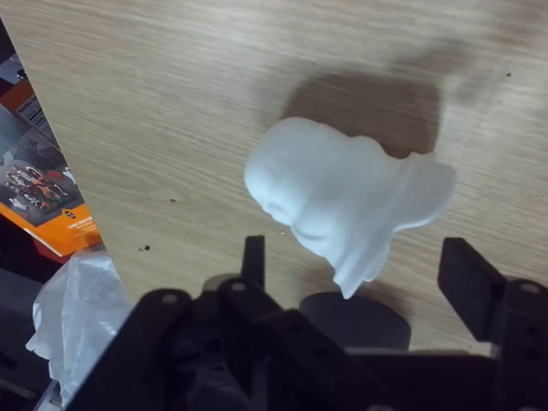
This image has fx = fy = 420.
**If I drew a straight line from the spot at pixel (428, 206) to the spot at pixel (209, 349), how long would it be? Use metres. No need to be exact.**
Close to 0.10 metres.

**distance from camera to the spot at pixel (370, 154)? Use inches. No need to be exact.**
7 inches or so.

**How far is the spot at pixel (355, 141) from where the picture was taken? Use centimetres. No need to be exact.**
Approximately 19 centimetres.

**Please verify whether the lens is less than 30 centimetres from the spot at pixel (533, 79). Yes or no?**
Yes.

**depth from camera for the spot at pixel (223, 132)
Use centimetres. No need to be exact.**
Approximately 24 centimetres.

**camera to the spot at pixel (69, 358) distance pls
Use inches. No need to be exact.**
Its depth is about 28 inches.

